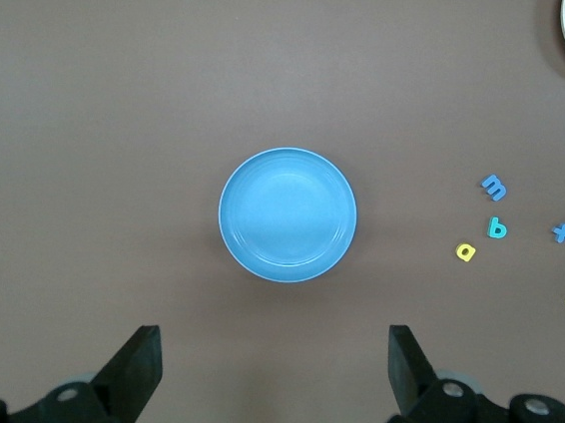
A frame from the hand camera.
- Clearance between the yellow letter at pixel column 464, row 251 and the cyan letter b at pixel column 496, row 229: 2.9 centimetres
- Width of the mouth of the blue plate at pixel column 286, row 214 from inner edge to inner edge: 18.6 centimetres
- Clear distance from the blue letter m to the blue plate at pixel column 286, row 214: 19.3 centimetres
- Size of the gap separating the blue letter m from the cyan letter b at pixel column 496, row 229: 2.4 centimetres
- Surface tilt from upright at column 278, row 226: 88°
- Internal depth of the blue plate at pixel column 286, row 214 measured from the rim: 1.9 centimetres
